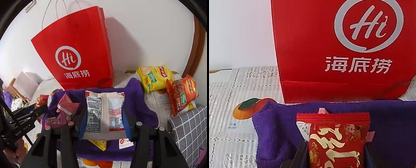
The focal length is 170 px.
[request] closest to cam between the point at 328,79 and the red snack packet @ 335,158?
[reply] It looks like the red snack packet @ 335,158 is nearer.
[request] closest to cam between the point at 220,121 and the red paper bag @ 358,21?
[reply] It looks like the red paper bag @ 358,21 is nearer.
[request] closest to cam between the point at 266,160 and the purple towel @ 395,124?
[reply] It looks like the point at 266,160 is nearer.
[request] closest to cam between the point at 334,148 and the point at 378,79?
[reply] It looks like the point at 334,148 is nearer.
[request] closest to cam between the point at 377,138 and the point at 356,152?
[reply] It looks like the point at 356,152 is nearer.
